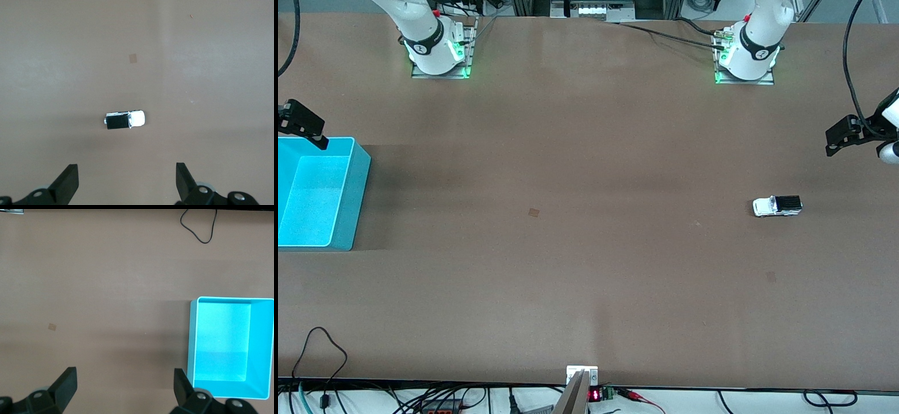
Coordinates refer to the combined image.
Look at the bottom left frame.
Query: depth from camera for point (247,361)
[centimetres] Just the number.
Result: 60.7
Query: how far away is the bin at (192,337) from the camera in this shot
[centimetres] Just the number.
Result: 55.8
Query: Measure the straight-line distance from point (247,361) to the bin at (192,337). [centimetres] Just the number.
Result: 24.5
Query: What is the distance between the camera and point (14,282)? [centimetres] Just the number.
Result: 62.1
Query: Quick one: depth of point (44,242)? [centimetres] Just the number.
Result: 61.2
